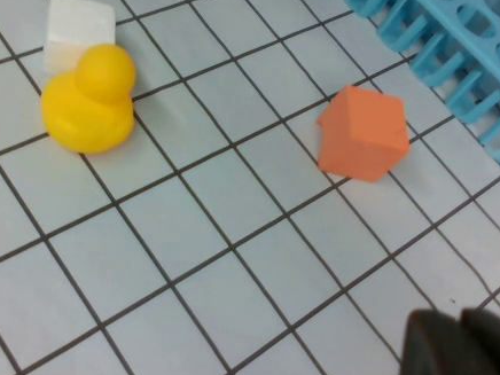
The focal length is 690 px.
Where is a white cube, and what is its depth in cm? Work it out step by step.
Pixel: (79, 26)
Edges: (46, 35), (115, 35)
Size in the image = 115 - 46 = 69 px
Physical size ~ 3.5 cm
Distance from the camera = focal length * physical size / size in the image = 690 * 3.5 / 69 = 35.0 cm
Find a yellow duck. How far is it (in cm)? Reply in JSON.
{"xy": [90, 103], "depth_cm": 33.4}
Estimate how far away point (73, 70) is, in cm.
35.6
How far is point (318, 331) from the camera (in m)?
0.335
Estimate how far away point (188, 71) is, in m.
0.396
